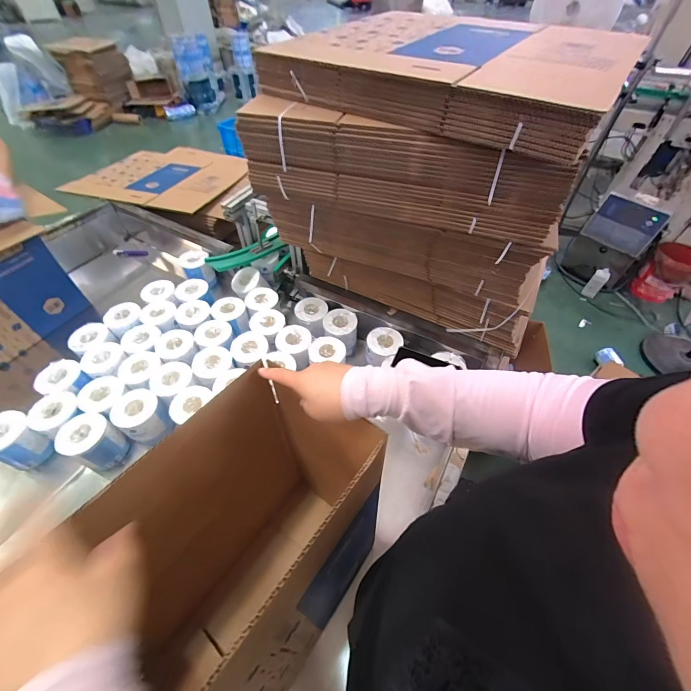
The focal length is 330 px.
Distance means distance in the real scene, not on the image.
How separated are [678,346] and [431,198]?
2.20 metres

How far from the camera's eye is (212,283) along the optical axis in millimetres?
1158

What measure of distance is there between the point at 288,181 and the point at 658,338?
2367 mm

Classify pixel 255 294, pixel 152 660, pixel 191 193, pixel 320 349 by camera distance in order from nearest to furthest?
pixel 152 660 < pixel 320 349 < pixel 255 294 < pixel 191 193

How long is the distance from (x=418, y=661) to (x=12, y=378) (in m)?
1.30

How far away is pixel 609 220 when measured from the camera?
2084 mm

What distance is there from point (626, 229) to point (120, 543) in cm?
285.8

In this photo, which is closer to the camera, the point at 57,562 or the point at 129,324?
the point at 57,562

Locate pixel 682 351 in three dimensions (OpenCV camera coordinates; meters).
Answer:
(1.912, 0.034, 1.850)

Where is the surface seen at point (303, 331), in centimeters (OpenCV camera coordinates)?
(-11.5, -3.9, 88.6)

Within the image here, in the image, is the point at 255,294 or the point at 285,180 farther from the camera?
the point at 255,294

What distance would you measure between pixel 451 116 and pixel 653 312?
2493 millimetres

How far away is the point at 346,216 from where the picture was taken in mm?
684

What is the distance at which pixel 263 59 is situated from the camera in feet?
1.94

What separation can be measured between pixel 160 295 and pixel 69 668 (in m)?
0.94

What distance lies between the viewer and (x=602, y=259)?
2.23 m

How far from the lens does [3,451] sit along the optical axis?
697mm

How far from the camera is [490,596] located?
202mm

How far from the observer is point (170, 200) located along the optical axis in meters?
1.25

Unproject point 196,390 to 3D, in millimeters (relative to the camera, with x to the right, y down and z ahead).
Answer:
(-349, 105, 763)

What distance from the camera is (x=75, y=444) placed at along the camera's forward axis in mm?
689

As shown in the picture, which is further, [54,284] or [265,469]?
[54,284]

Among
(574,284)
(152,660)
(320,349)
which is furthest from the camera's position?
(574,284)
